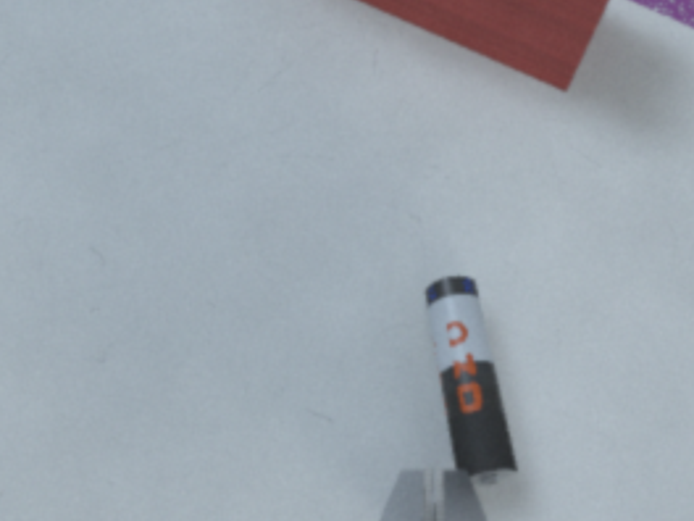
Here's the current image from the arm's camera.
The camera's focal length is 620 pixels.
What is the depth value of the battery seen at x=469, y=382 (cm)?
=> 14.8
How far is the spot at pixel x=306, y=353 from where the picture was taken (cm)?
=> 16.5
Tell me how far into the scene the spot at pixel x=395, y=251 sits, measured from the camera. Report lengths in cm.
=> 18.2
